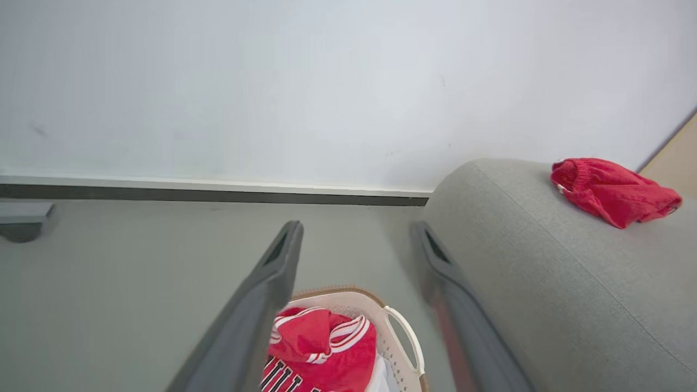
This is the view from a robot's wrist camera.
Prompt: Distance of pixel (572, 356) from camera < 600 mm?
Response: Yes

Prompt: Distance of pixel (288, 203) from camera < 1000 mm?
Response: Yes

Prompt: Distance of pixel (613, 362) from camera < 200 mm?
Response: No

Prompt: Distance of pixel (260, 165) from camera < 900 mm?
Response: Yes

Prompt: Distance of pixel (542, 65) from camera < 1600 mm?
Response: Yes

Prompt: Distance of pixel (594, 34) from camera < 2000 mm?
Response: Yes

